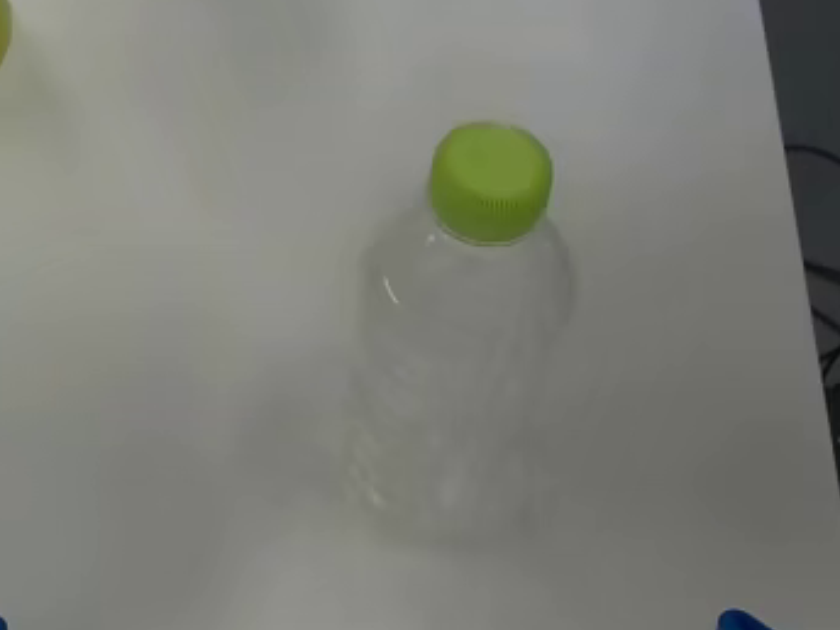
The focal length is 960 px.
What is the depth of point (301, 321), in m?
0.462
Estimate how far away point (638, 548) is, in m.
0.409
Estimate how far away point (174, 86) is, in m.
0.538
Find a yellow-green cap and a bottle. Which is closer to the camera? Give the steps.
Yellow-green cap: at (472, 181), depth: about 23.9 cm
Bottle: at (460, 318), depth: about 26.6 cm
Depths: 23.9 < 26.6
Closer to the camera: yellow-green cap
